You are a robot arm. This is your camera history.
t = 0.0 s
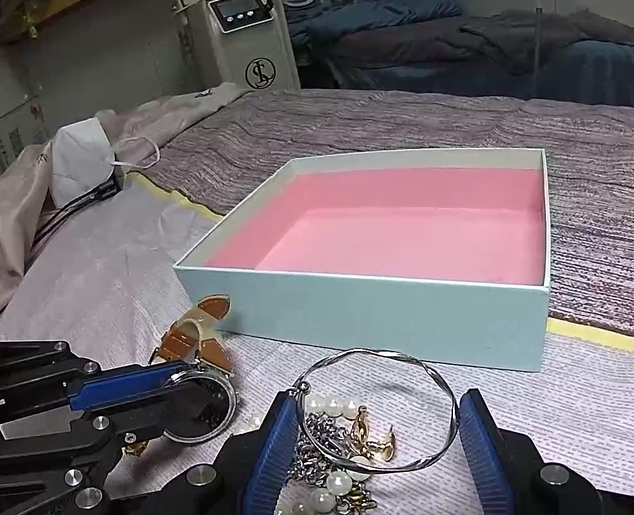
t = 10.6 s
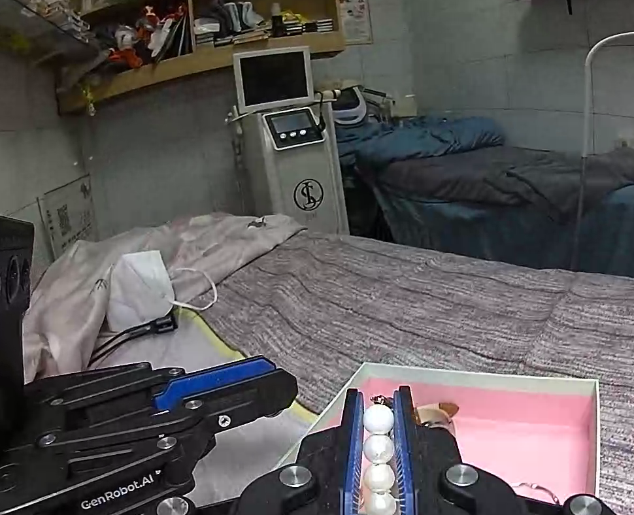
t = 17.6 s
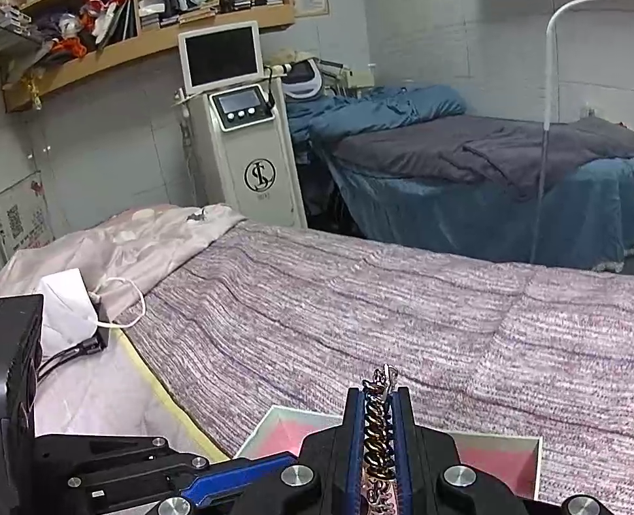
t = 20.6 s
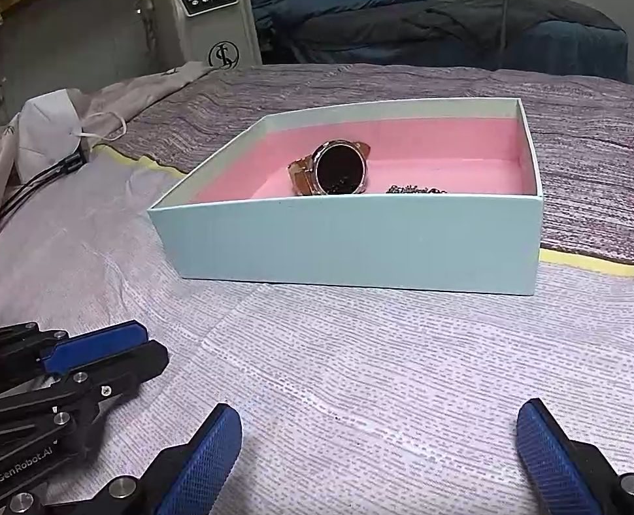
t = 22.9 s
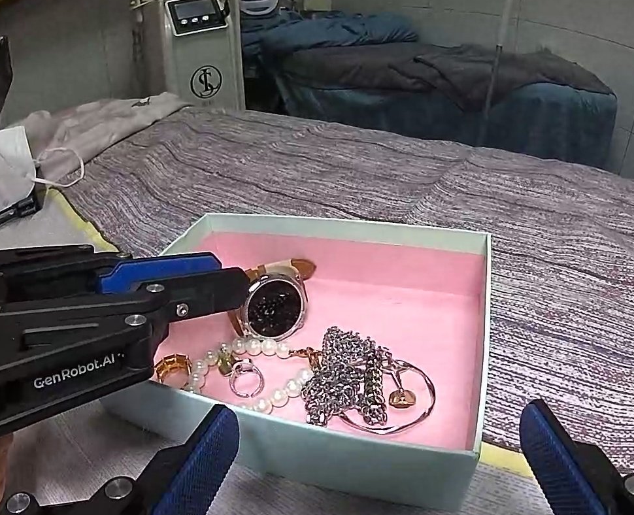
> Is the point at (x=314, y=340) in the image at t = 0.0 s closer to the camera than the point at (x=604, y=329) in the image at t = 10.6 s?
Yes.
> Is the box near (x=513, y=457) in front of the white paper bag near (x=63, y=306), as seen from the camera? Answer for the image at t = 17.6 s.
Yes.
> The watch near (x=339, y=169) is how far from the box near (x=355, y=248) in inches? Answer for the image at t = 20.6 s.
3.8 in.
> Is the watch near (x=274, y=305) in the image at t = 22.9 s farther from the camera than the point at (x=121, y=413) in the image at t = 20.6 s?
Yes.
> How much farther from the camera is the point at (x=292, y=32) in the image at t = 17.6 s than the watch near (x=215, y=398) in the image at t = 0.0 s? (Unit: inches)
91.3 in.
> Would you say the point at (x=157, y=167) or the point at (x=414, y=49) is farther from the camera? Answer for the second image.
The point at (x=414, y=49).
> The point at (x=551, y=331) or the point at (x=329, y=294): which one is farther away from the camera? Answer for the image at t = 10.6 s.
The point at (x=329, y=294).
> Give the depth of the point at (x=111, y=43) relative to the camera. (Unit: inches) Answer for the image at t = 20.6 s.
63.2 in.
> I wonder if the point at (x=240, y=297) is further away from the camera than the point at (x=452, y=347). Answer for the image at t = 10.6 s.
Yes.
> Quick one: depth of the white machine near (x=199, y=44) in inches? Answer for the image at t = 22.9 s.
53.9 in.
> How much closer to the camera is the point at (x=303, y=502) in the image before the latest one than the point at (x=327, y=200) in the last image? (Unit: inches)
10.7 in.
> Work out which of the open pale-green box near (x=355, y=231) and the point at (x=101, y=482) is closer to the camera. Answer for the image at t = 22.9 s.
The point at (x=101, y=482).
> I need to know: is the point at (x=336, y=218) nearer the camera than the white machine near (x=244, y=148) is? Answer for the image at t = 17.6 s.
No.
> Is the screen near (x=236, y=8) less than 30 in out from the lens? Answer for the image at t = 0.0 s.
No.
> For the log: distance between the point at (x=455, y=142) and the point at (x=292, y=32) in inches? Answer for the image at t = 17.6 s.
77.6 in.
